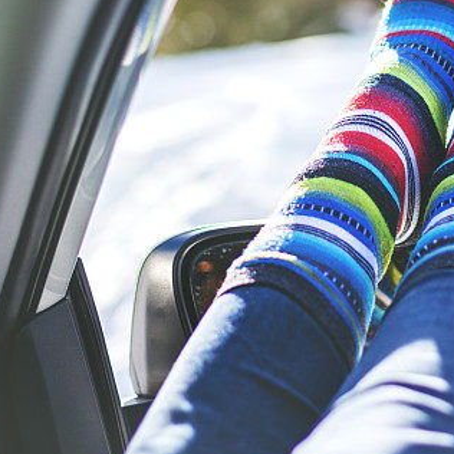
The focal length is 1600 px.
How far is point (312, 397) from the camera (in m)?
1.235
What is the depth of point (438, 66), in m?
1.648
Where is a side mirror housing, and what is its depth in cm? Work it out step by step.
Position in the image: (178, 296)
Edges: (132, 387), (220, 224)
Size in the image = √((220 - 132)² + (387 - 224)²) = 185 px
Actual size ≈ 15.8 cm
Distance = focal length × actual size / size in the image = 1600 × 15.8 / 185 = 136.6 cm
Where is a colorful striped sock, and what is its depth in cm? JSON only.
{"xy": [372, 160], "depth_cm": 143.2}
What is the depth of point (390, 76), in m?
1.599
